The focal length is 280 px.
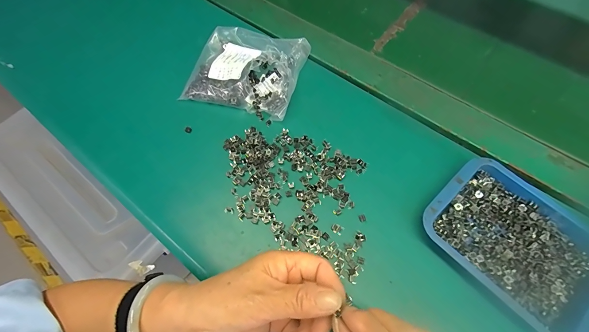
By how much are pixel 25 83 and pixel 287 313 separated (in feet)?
3.508

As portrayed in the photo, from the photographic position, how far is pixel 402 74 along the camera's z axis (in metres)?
0.378

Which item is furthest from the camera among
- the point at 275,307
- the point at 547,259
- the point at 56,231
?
the point at 56,231

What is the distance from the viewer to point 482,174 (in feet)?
1.014

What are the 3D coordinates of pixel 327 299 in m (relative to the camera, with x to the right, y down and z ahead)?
(0.024, 0.096, 0.203)

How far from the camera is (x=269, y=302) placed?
0.205 metres

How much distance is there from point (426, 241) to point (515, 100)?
236 millimetres

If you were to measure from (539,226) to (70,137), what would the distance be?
1.346 meters

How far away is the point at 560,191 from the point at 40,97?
1276 mm

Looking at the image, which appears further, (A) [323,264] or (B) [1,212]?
(B) [1,212]

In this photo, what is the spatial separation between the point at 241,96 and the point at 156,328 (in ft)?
0.875

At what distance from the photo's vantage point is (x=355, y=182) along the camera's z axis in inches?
12.76

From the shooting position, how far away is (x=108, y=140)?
43.30 inches

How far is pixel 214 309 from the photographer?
205mm

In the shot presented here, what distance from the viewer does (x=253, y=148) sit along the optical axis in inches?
13.37

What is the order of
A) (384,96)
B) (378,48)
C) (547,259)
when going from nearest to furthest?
(547,259)
(384,96)
(378,48)

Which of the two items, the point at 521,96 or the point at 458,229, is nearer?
the point at 458,229

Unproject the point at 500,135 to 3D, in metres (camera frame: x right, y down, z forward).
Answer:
(0.246, -0.036, 0.340)

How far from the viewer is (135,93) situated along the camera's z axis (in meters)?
1.028

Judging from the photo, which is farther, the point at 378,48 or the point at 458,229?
the point at 378,48

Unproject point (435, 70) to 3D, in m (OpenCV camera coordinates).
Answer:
(0.204, -0.137, 0.408)

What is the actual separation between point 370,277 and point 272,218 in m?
0.115

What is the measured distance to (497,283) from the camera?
0.267 m
